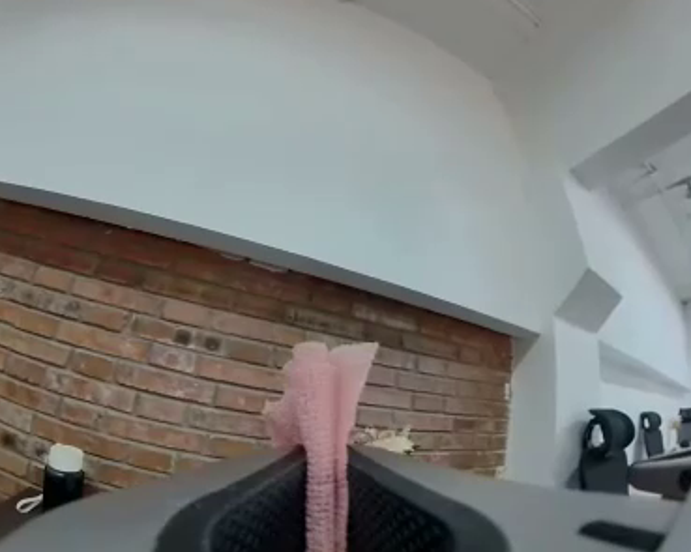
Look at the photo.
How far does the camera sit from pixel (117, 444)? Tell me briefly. The camera sees pixel (117, 444) at a depth of 17.3 inches.
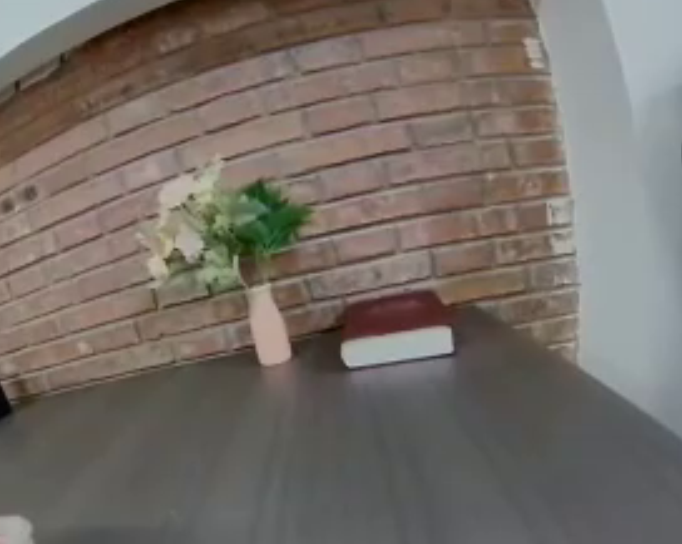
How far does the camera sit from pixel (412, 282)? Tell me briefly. The camera sees pixel (412, 282) at a depth of 28.3 inches.
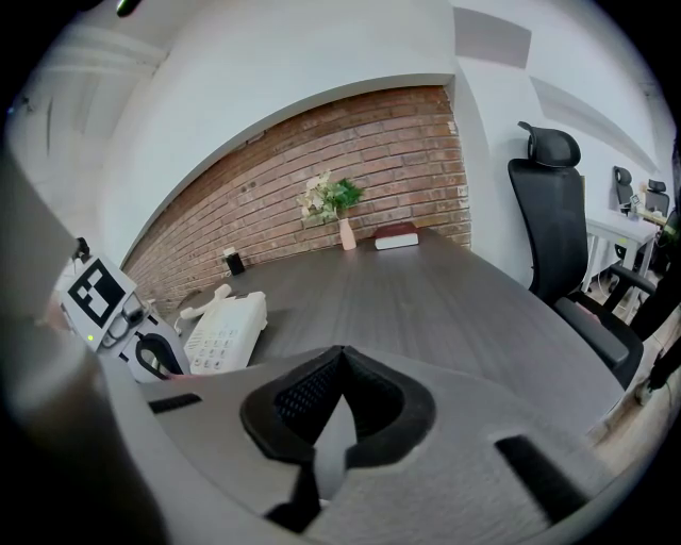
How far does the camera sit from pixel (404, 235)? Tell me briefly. The camera sees pixel (404, 235) at a depth of 20.7 inches.
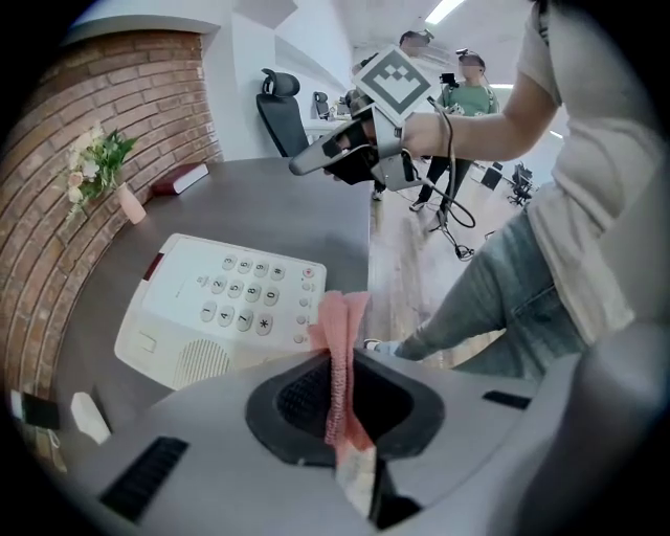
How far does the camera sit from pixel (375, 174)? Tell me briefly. The camera sees pixel (375, 174) at a depth of 7.2 inches.
